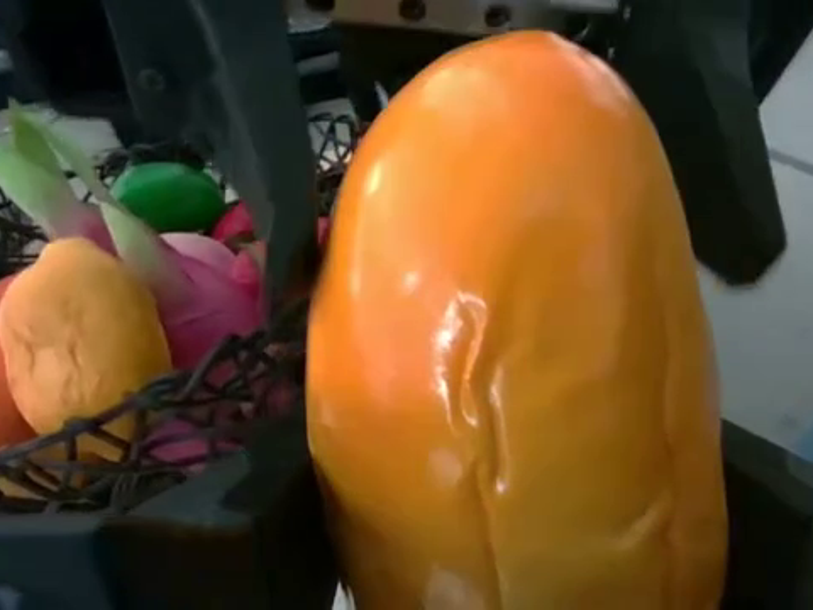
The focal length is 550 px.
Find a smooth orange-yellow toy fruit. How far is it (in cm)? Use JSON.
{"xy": [515, 422], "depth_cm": 7.3}
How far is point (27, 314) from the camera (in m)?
0.157
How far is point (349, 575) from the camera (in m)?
0.086
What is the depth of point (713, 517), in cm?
7.8
